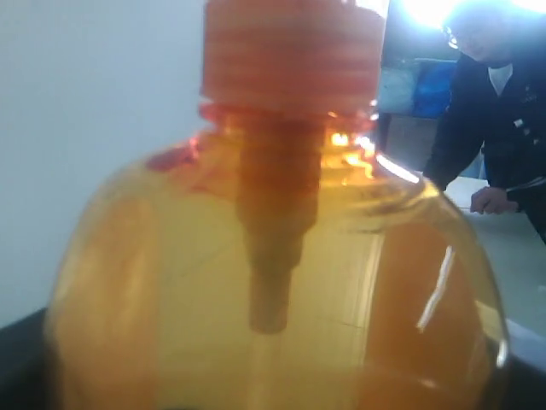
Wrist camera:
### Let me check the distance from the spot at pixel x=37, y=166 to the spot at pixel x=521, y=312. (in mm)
729

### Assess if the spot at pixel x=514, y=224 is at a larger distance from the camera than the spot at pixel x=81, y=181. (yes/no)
Yes

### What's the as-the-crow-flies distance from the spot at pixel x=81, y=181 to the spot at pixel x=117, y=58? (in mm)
146

